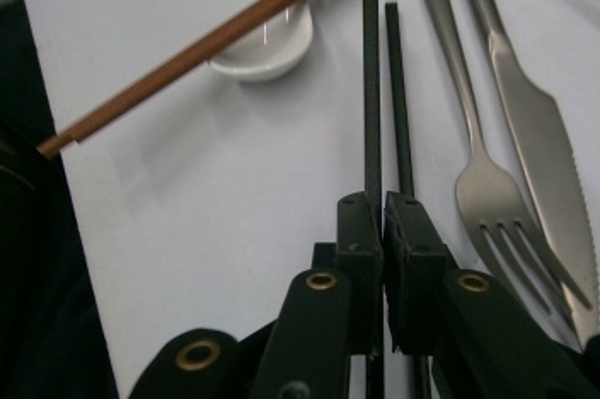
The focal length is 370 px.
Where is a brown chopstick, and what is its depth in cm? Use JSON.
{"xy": [74, 132], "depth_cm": 12.3}
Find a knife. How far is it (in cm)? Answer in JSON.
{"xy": [534, 118], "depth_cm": 14.1}
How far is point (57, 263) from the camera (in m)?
0.210
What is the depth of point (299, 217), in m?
0.135
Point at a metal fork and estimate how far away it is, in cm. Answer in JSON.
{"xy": [508, 241], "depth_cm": 12.4}
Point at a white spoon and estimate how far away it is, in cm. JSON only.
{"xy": [265, 53], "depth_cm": 15.4}
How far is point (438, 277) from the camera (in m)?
0.071
